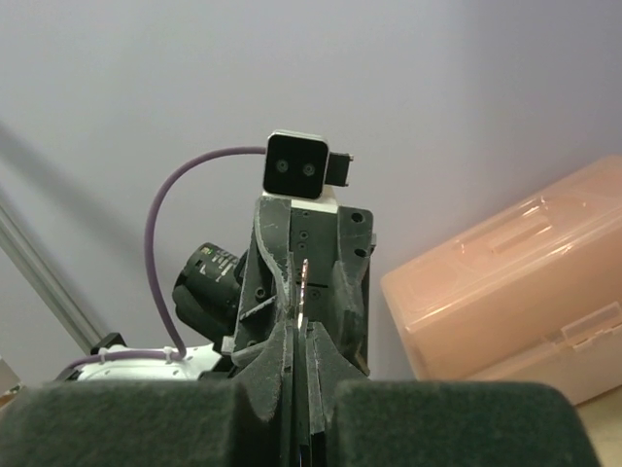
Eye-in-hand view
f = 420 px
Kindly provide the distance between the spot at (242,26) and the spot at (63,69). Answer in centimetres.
28.0 centimetres.
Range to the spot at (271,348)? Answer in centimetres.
10.4 centimetres.
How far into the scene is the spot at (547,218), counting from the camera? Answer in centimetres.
55.5 centimetres.
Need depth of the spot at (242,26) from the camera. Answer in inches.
24.2 inches.
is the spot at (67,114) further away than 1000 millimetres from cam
Nope.
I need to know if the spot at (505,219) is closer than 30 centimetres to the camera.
Nope.
